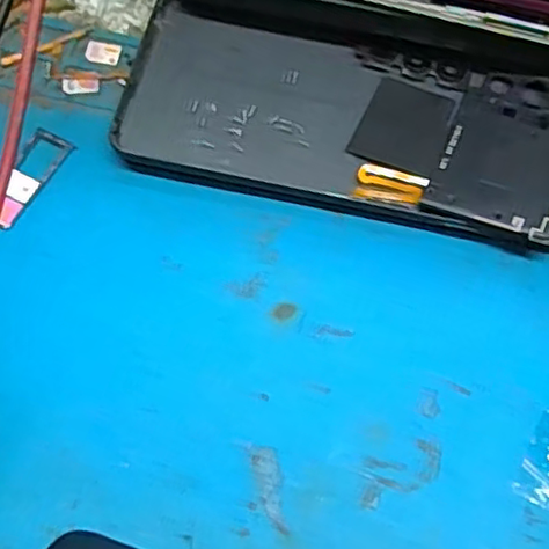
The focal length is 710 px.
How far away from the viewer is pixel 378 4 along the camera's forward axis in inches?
9.60

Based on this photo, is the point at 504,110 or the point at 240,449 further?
the point at 504,110

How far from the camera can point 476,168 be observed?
0.785 feet

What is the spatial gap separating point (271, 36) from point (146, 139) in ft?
0.207

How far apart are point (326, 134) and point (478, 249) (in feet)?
0.219

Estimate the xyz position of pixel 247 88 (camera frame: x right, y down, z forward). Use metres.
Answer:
(-0.009, -0.067, 0.258)

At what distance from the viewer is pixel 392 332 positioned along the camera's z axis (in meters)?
0.226

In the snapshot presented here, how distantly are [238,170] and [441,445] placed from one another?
0.112 m

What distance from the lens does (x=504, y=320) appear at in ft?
0.749

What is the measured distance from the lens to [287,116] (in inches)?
10.00

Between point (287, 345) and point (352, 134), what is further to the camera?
point (352, 134)

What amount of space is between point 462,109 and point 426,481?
13.1cm

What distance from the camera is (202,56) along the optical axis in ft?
0.859

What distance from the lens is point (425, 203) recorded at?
236 millimetres

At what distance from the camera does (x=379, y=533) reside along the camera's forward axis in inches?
7.99

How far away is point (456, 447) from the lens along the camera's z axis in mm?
212

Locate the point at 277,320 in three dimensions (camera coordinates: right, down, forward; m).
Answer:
(0.001, 0.015, 0.229)

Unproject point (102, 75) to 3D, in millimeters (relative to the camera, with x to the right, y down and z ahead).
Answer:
(-63, -73, 268)

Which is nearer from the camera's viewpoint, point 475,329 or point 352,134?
point 475,329

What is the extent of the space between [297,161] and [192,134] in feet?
0.123

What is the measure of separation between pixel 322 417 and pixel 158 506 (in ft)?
0.178
